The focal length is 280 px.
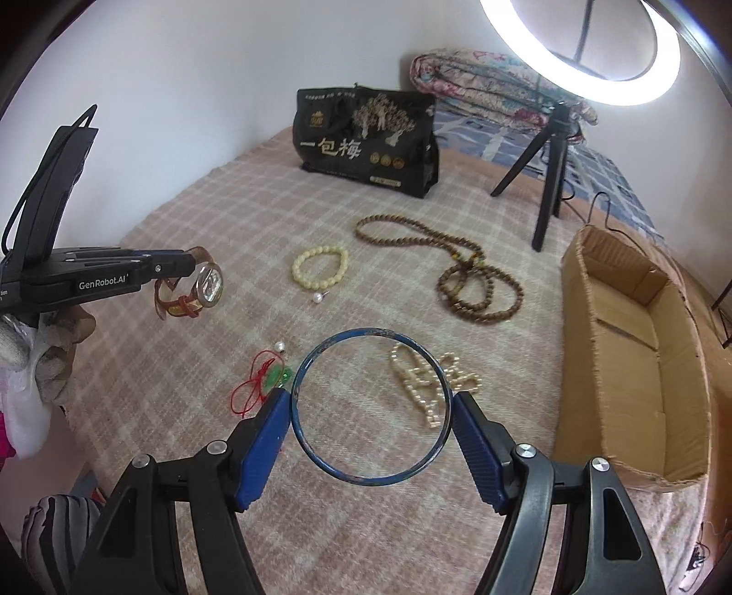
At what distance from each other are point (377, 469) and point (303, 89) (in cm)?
50.3

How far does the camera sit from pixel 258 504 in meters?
0.149

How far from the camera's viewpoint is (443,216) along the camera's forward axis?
33.6 centimetres

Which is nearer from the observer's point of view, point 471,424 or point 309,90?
point 471,424

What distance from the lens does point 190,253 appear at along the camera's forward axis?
0.186 meters

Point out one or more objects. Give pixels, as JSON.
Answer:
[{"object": "open cardboard box", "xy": [640, 330]}, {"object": "thin blue bangle", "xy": [370, 405]}]

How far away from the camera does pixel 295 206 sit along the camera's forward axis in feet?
1.155

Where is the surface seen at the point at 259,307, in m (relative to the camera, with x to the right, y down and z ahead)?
(-0.101, -0.010, 0.250)

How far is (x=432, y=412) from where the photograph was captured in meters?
0.187

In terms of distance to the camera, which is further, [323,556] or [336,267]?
[336,267]

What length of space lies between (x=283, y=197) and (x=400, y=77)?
971 mm

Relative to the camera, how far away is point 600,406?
0.382 ft

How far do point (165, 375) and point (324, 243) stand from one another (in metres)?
0.216

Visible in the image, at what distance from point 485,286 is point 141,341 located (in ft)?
1.193

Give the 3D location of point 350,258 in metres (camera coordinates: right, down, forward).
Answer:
(-0.018, -0.062, 0.288)

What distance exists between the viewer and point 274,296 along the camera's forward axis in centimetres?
25.8

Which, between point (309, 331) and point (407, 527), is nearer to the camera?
point (407, 527)

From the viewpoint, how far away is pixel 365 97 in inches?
11.83
